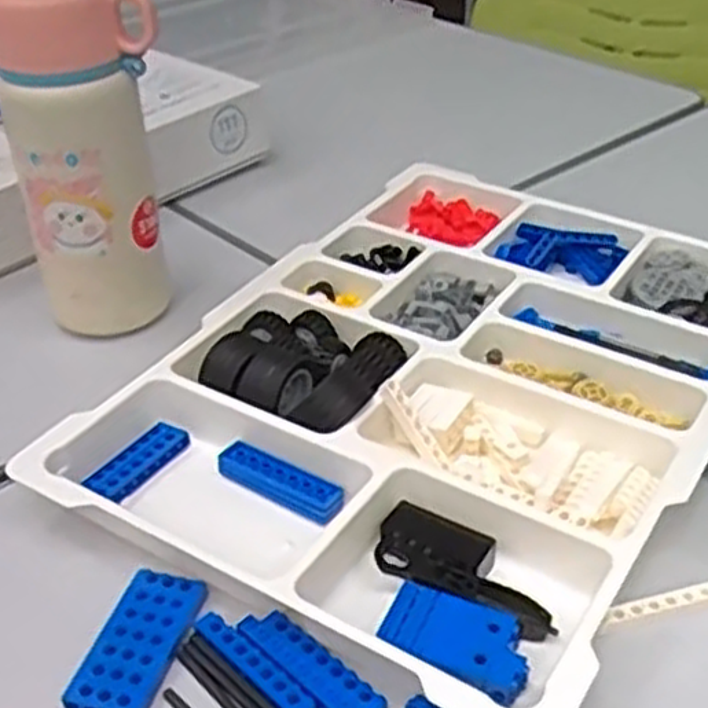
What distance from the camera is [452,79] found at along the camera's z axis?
116.1cm

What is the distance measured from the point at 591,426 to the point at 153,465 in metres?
0.219

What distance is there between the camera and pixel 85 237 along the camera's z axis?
51.9 centimetres

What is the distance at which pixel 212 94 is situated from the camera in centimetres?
71.0

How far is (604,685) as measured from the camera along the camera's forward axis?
364mm

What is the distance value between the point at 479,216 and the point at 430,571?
32.0 cm

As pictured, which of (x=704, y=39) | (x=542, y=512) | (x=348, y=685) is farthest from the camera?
(x=704, y=39)

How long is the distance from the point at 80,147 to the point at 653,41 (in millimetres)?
910

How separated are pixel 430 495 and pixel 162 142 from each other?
36.0 cm

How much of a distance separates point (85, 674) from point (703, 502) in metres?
0.287

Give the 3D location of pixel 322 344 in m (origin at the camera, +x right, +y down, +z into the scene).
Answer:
(-0.017, -0.005, 0.516)

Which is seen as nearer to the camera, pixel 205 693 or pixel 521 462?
pixel 205 693

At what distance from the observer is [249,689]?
0.371 metres

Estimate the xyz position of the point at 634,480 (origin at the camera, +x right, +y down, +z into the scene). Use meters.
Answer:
(0.131, 0.059, 0.449)

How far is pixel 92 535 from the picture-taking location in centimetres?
43.9

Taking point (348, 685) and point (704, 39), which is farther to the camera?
point (704, 39)

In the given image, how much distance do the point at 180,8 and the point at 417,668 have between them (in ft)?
3.020

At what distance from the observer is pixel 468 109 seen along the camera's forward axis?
1203mm

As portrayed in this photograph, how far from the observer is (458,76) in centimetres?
116.6

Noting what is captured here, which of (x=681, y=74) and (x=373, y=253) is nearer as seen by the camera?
(x=373, y=253)

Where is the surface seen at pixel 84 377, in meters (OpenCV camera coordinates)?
(-0.157, 0.014, 0.560)

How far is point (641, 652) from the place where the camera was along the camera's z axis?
14.93 inches

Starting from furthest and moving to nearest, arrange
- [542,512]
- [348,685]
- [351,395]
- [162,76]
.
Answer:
[162,76], [351,395], [542,512], [348,685]
